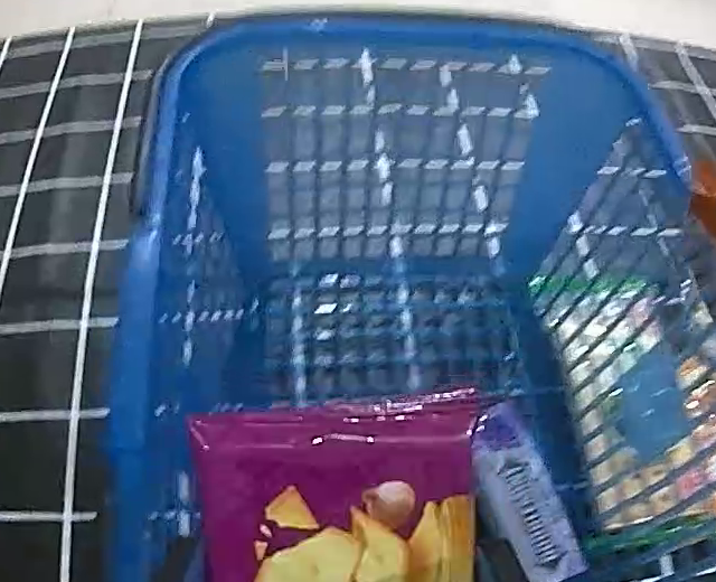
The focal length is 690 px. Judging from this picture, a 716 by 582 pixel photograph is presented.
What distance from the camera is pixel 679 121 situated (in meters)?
0.43

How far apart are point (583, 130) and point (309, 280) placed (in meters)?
0.15

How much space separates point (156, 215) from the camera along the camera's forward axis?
0.600 feet

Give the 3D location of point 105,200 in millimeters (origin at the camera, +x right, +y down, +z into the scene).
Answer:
(-136, -51, 354)

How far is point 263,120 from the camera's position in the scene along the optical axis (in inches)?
10.36

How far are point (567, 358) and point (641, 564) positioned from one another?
9.7cm

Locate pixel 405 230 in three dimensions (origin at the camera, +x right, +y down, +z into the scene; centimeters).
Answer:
(2.3, -3.0, 33.5)

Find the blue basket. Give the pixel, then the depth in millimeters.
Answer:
(394, 252), 342 millimeters

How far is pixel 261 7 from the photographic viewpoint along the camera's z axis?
3.994 ft

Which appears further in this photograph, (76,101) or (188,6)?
(188,6)

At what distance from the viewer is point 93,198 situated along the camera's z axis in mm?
354

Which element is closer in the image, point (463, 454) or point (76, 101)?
point (463, 454)

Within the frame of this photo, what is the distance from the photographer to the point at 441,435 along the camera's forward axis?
12.0 cm

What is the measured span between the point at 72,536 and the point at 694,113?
1.524 feet

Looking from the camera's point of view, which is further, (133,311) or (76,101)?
(76,101)

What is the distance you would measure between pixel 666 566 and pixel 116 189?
33.3 cm

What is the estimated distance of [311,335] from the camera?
315 millimetres

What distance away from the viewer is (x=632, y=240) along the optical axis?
0.797ft
